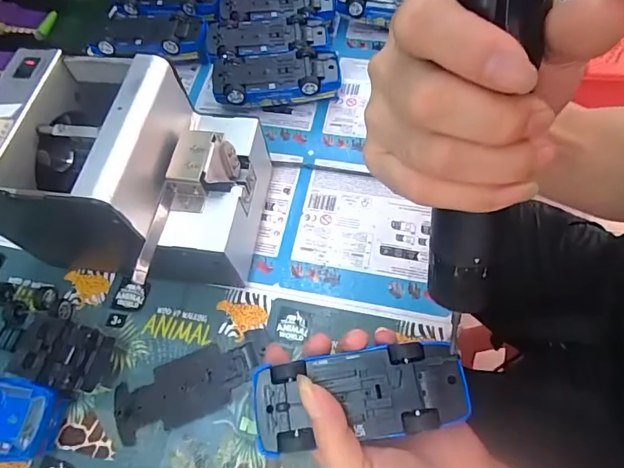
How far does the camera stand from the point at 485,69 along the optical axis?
0.470 ft

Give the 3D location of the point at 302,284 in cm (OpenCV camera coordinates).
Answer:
(-0.8, 4.2, 38.2)

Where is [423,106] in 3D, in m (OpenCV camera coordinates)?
(0.040, -0.046, 0.157)

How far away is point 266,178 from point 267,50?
0.142 metres

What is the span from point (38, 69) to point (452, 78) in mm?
307

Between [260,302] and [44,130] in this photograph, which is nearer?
[44,130]

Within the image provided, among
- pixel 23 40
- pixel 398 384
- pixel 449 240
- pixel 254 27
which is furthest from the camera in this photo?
pixel 23 40

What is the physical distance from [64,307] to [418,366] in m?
0.294

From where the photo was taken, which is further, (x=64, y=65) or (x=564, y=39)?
(x=64, y=65)

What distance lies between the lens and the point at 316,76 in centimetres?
43.1

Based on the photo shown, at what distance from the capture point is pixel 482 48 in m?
0.141

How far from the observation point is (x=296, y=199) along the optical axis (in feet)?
1.375

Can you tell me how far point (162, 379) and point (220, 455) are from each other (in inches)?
2.84

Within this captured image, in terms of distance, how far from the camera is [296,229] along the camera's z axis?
1.331ft

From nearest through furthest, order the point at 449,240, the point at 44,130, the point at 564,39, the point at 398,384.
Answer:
the point at 564,39, the point at 449,240, the point at 398,384, the point at 44,130

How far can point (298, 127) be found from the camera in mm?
454

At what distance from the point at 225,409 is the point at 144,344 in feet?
0.286

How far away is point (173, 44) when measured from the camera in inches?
18.46

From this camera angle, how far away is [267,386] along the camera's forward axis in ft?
0.933

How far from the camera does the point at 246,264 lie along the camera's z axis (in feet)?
1.297

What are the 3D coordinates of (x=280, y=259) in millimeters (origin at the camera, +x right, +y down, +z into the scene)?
(-27, 22, 395)

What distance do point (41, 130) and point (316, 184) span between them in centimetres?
22.7

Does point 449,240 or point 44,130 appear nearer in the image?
point 449,240
